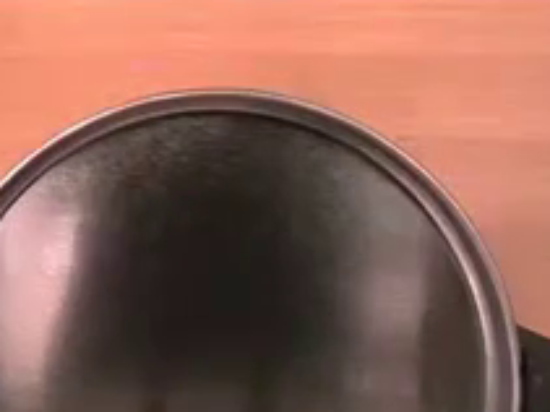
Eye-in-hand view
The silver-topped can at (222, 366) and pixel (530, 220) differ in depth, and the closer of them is the silver-topped can at (222, 366).
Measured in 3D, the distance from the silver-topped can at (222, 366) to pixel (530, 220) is 0.127 metres.
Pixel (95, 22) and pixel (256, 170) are 0.123 metres apart.
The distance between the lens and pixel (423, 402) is 0.098 metres.
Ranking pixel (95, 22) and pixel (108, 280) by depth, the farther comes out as pixel (95, 22).
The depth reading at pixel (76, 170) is 0.098 metres.
